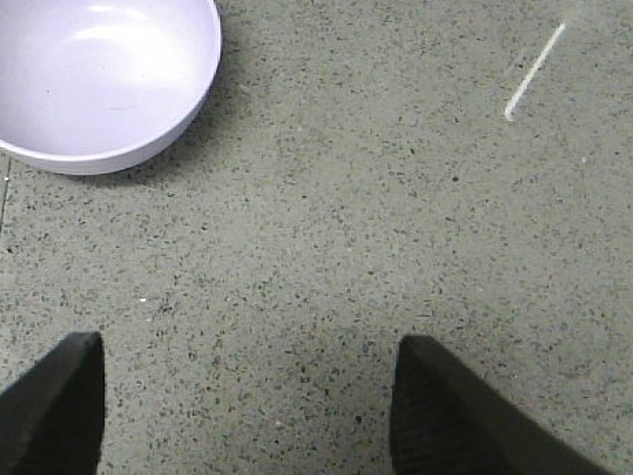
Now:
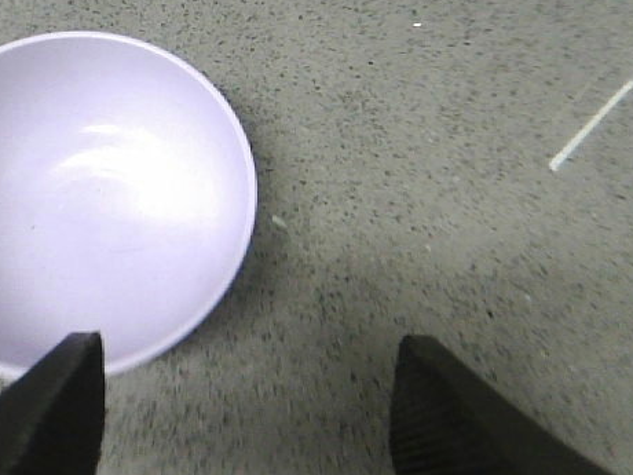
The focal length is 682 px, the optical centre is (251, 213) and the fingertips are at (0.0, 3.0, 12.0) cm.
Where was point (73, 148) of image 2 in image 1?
[83, 23]
